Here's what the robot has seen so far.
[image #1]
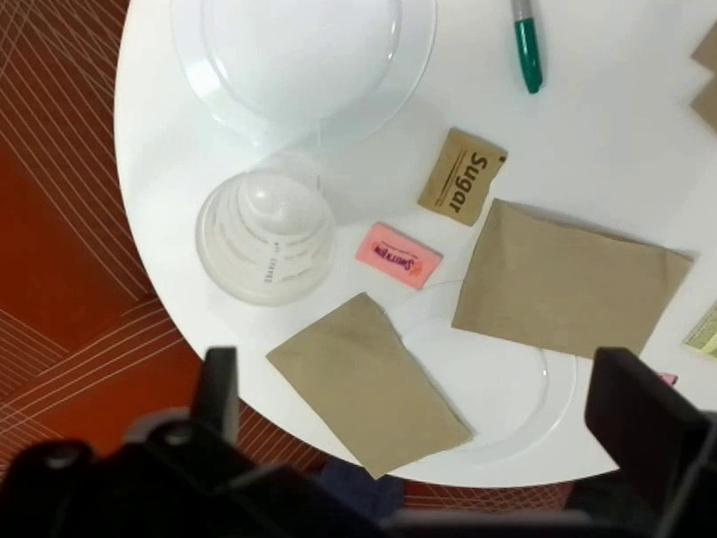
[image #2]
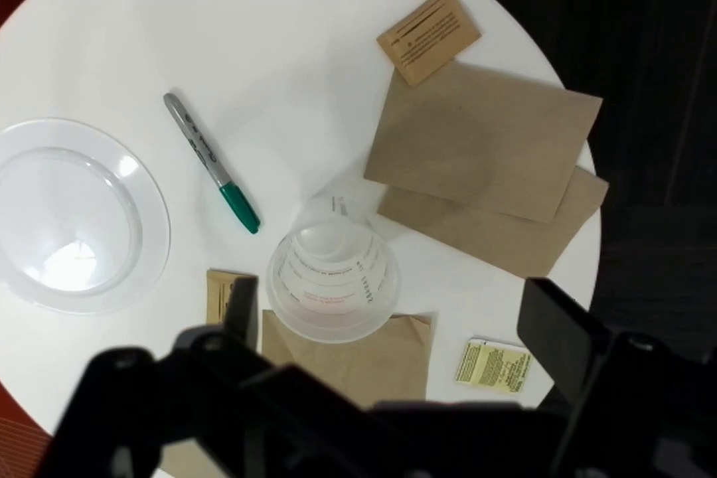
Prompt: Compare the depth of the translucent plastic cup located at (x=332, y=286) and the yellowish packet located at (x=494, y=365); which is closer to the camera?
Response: the translucent plastic cup

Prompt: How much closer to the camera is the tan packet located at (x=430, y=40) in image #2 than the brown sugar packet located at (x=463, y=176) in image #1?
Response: 12.6cm

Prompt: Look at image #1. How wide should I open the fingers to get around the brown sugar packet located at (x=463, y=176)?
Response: ~4.5cm

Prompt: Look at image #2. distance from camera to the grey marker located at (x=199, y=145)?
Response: ~40.2cm

